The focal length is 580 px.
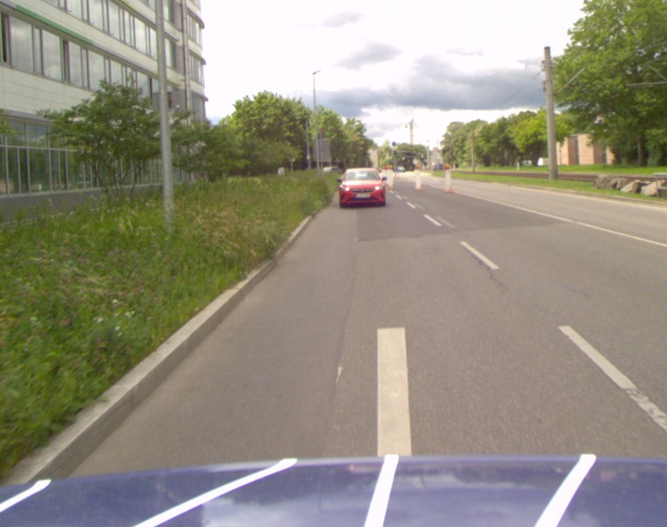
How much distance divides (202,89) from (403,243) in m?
39.9

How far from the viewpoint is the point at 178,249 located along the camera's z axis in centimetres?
746

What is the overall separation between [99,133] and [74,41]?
15261 millimetres

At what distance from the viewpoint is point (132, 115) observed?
1512 centimetres

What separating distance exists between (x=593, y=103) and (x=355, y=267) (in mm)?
44993

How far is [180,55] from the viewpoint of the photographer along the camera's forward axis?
42071mm

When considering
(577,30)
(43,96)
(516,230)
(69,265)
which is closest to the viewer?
(69,265)

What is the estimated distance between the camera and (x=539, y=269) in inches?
359

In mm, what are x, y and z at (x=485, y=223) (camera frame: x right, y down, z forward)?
(4288, -1124, 15884)

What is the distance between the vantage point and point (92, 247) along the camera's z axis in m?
8.53

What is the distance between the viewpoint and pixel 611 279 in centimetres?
812

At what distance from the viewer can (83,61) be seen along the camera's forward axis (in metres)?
27.6

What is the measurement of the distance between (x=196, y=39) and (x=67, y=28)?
21.6 meters

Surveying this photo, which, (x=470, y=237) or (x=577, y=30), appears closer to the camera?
(x=470, y=237)

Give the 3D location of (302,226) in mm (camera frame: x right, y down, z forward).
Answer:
(-696, -971, 14632)

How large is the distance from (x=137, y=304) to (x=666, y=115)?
5081cm

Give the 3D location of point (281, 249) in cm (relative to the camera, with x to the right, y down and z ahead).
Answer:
(-90, -30, 1113)

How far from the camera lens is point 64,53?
1083 inches

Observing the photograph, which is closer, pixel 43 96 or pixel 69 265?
pixel 69 265

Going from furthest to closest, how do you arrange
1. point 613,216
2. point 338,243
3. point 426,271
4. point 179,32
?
1. point 179,32
2. point 613,216
3. point 338,243
4. point 426,271

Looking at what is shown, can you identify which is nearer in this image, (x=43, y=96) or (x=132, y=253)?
(x=132, y=253)

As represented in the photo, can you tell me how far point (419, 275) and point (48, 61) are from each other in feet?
71.1

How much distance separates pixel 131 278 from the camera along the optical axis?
21.7ft
